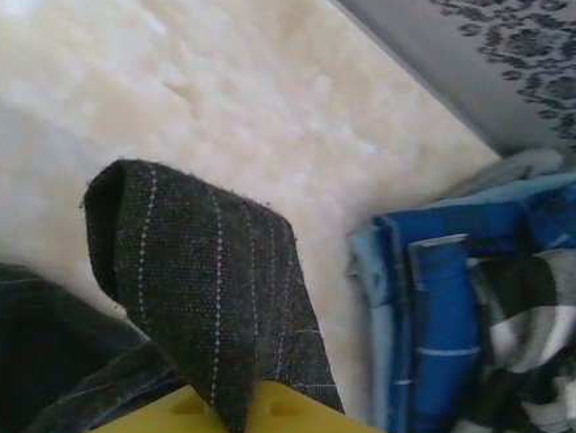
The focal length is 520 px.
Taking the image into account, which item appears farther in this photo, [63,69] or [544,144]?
[544,144]

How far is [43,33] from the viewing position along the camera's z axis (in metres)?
0.243

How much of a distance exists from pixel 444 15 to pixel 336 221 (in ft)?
0.534

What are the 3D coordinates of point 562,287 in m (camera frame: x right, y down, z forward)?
(0.155, 0.040, 0.307)

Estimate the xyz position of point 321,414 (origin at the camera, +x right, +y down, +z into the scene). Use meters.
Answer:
(0.005, 0.030, 0.078)

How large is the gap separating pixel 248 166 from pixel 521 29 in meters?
0.209

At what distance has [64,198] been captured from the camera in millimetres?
253

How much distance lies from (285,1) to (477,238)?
0.195 m

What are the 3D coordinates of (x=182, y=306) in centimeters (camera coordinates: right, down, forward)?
(-1.5, 1.2, 7.0)

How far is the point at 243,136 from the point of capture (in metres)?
0.316

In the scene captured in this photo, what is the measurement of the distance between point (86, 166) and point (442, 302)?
8.40 inches

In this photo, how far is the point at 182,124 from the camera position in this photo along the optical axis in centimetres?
29.1

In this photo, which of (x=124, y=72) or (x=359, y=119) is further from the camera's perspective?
(x=359, y=119)

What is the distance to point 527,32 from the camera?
36.3 centimetres

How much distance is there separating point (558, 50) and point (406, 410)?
26.3cm

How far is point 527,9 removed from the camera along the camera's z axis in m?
0.345

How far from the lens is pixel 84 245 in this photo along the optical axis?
0.851 ft

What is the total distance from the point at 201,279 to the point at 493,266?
27.9 centimetres

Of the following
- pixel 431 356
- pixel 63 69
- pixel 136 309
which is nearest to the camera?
pixel 136 309

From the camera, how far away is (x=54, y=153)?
0.815 feet

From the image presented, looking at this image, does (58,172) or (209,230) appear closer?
(209,230)

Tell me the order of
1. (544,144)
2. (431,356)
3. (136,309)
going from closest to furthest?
(136,309) → (431,356) → (544,144)

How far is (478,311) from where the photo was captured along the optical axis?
0.310m
